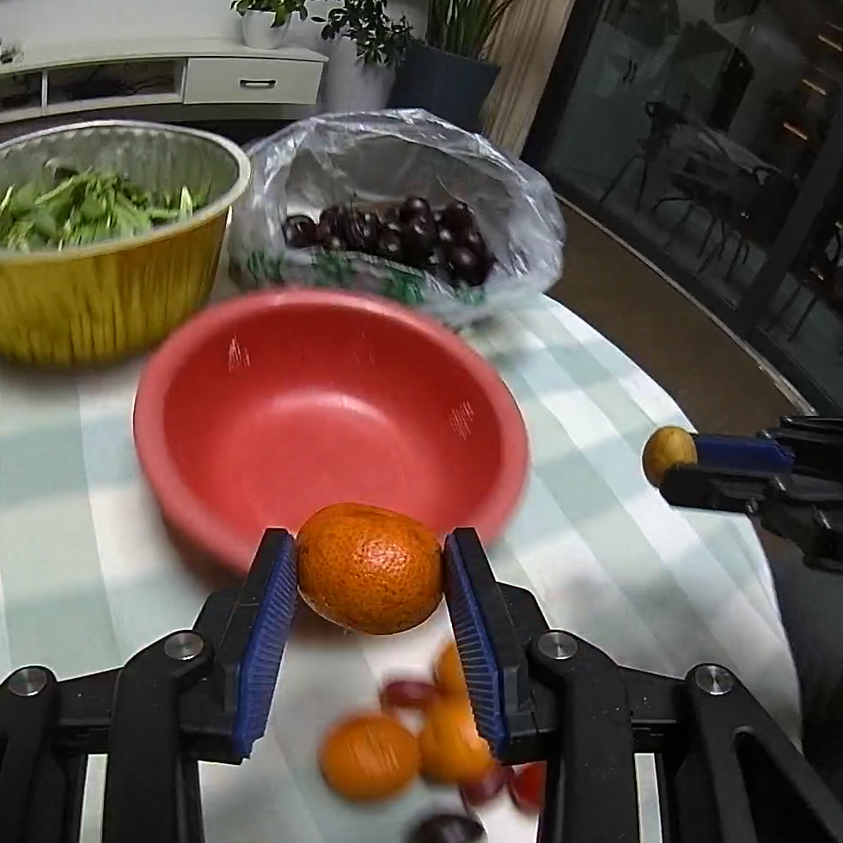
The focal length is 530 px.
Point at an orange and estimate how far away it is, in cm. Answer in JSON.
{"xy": [368, 563], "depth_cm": 11.3}
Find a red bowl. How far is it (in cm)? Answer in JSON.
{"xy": [287, 404], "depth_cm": 32.9}
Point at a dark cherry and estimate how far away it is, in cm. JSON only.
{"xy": [439, 838], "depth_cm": 15.7}
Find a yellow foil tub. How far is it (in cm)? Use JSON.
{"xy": [100, 302], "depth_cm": 27.9}
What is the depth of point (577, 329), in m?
0.50
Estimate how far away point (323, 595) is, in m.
0.12
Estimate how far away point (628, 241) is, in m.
2.17
